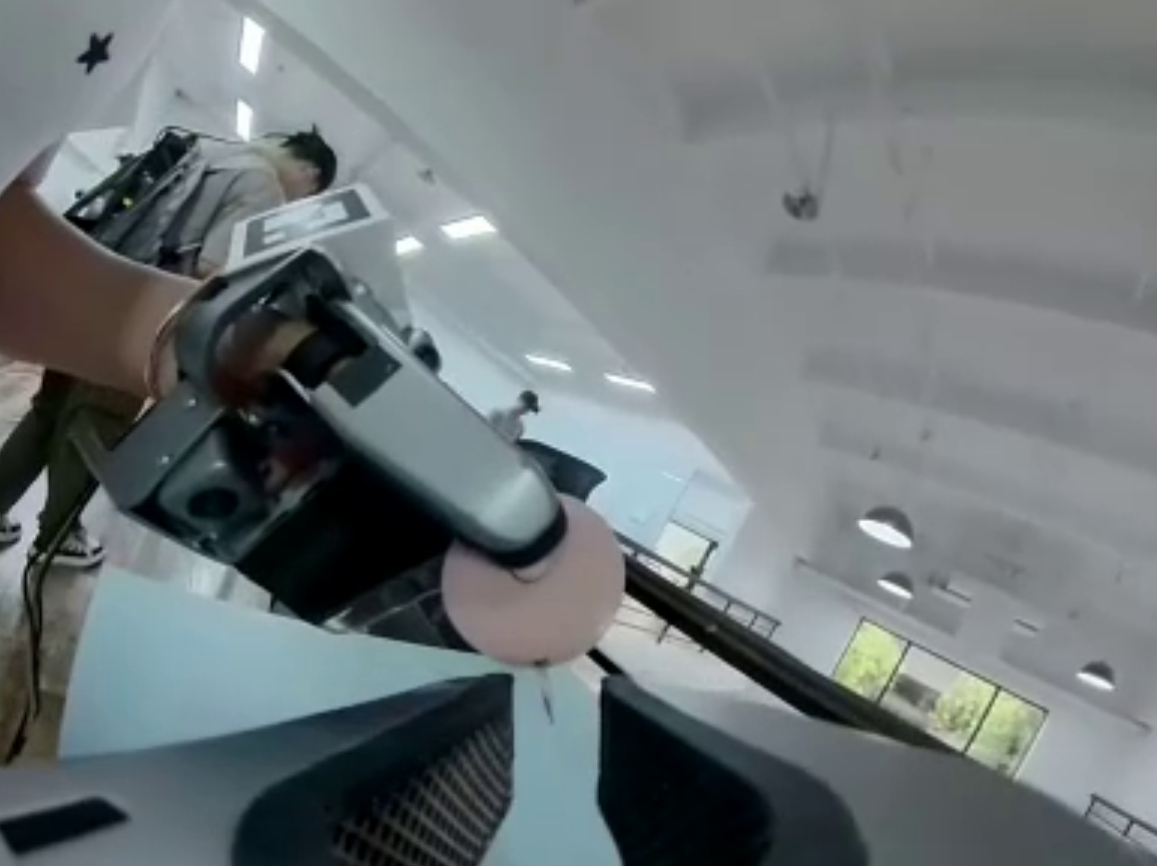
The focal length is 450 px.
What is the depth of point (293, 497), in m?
0.146
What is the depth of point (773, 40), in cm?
177.1
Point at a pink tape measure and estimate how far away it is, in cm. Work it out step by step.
Position in the image: (530, 593)
Endpoints: (452, 627), (619, 559)
Apparent size = √((619 - 452)² + (627 - 559)²) = 180 px
Real size ≈ 5.2 cm
Distance = focal length × real size / apparent size = 450 × 5.2 / 180 = 13.0 cm
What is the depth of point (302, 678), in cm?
42.3
